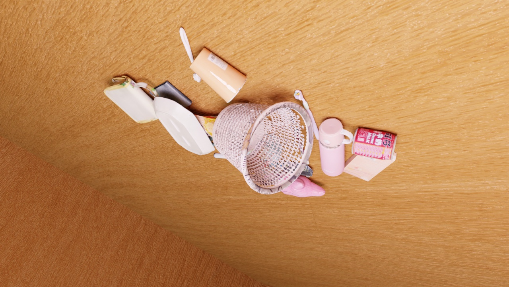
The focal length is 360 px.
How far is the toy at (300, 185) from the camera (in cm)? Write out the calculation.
Edge pixels: (281, 191), (325, 191)
True size: about 14.6 cm
Size in the image = 325 - 281 = 44 px
Distance = focal length * true size / size in the image = 360 * 14.6 / 44 = 119.5 cm
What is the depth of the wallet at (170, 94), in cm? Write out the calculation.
Edge pixels: (159, 85), (186, 107)
True size: about 10.6 cm
Size in the image = sqrt((186 - 159)^2 + (107 - 85)^2) = 35 px
Distance = focal length * true size / size in the image = 360 * 10.6 / 35 = 109.0 cm
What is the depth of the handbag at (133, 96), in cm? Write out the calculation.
Edge pixels: (112, 79), (157, 119)
True size: about 18.6 cm
Size in the image = sqrt((157 - 112)^2 + (119 - 79)^2) = 60 px
Distance = focal length * true size / size in the image = 360 * 18.6 / 60 = 111.6 cm
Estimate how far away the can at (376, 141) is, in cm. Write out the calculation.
Edge pixels: (353, 140), (394, 147)
True size: about 10.0 cm
Size in the image = sqrt((394 - 353)^2 + (147 - 140)^2) = 42 px
Distance = focal length * true size / size in the image = 360 * 10.0 / 42 = 85.7 cm
